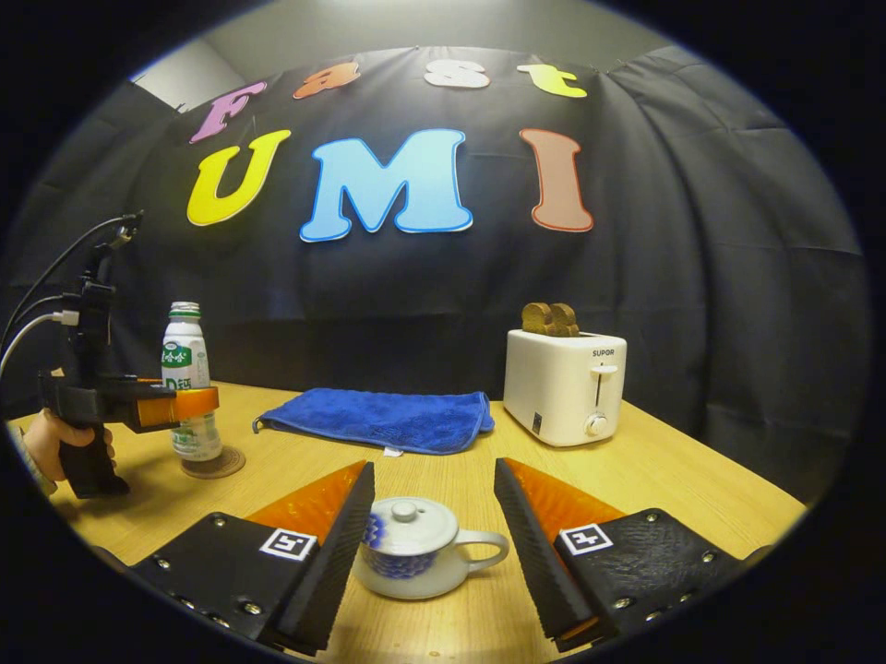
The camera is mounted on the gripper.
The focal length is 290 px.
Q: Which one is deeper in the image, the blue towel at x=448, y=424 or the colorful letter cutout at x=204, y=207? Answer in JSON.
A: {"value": "colorful letter cutout"}
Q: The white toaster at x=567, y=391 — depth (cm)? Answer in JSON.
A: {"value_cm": 33.1}
